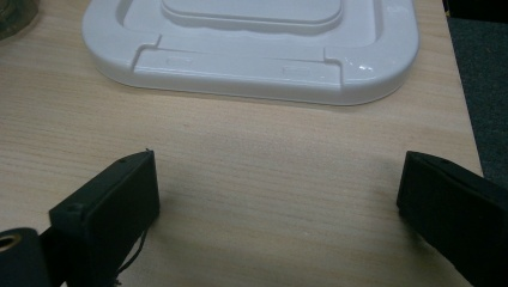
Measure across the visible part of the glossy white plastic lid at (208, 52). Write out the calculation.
Physical size ≈ 14.9 cm
Opposite edges: (91, 52), (416, 52)
Size in pixels = 416 − 91 = 325 px
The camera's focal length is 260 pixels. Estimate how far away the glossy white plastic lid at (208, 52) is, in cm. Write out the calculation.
Depth = focal length × physical size / size in pixels = 260 × 14.9 / 325 = 11.9 cm
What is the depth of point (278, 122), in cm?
11.7
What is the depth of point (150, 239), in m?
0.094
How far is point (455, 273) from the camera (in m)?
0.088
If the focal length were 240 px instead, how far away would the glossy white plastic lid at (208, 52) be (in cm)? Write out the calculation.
Depth = focal length × physical size / size in pixels = 240 × 14.9 / 325 = 11.0 cm
